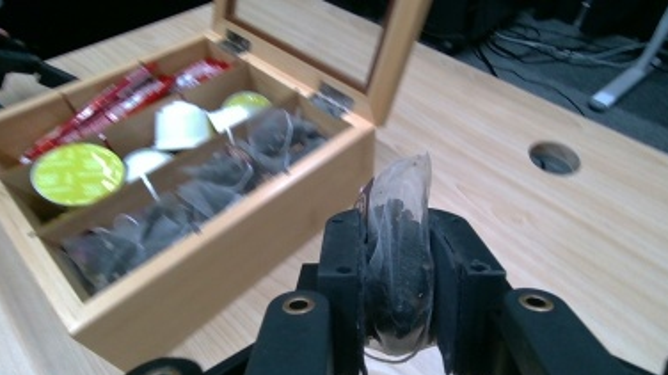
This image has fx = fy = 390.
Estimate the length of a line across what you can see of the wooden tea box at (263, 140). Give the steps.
Actual span ≈ 26.5 cm
Edge pixels: (26, 259), (402, 71)
Span in pixels = sqrt((402 - 26)^2 + (259 - 71)^2) = 420 px
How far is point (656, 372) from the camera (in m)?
0.254
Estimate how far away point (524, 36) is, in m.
1.857
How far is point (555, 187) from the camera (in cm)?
35.9
